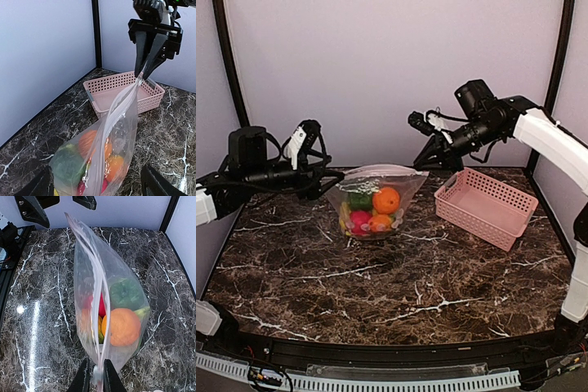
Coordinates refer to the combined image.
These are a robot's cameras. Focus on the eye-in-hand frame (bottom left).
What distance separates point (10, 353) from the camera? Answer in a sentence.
Point (10, 353) lies at roughly 33.7 cm from the camera.
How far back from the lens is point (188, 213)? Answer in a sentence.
The range from the camera to point (188, 213) is 46.2 cm.
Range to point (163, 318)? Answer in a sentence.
Measured from the camera, point (163, 318) is 41.9 cm away.
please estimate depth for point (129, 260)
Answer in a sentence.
Point (129, 260) has a depth from the camera of 53.4 cm.
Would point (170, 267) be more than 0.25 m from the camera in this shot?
yes
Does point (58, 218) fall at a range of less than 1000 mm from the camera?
yes
